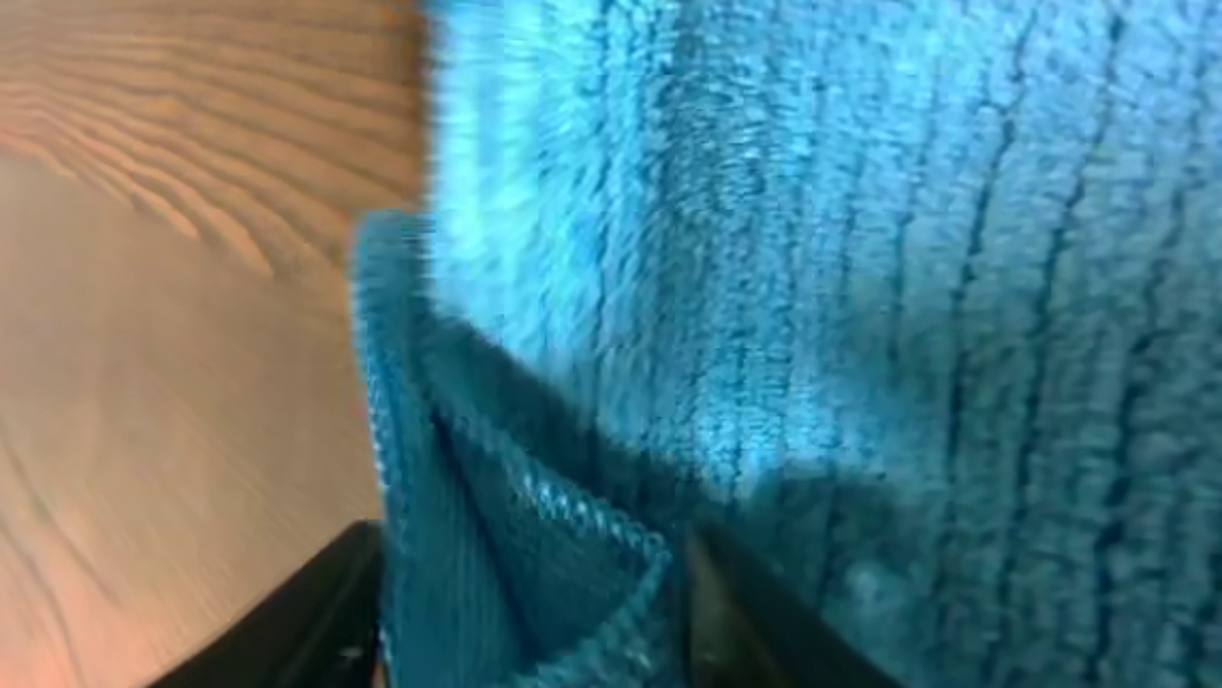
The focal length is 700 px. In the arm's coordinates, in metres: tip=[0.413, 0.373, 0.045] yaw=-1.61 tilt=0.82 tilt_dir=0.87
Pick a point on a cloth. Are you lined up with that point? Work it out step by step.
Cloth: pixel (802, 353)
Where the gripper would land, going straight down: (705, 509)
Error right in the image ≈ 0.023 m
Error up in the image ≈ 0.031 m
Image right, in the arm's axes = (cos(yaw), sin(yaw)) = (cos(-1.61), sin(-1.61)) = (-0.039, -0.999)
Image up, in the arm's axes = (-sin(yaw), cos(yaw)) = (0.999, -0.039)
Move = error right × image right + error up × image up = 0.023 × (-0.039, -0.999) + 0.031 × (0.999, -0.039) = (0.030, -0.024) m
New position = tip + move = (0.413, 0.373) + (0.030, -0.024) = (0.443, 0.349) m
Length of the move = √(0.030² + (-0.024)²) = 0.038 m
Lined up (within 0.02 m)? 0.038 ≥ 0.02, so no
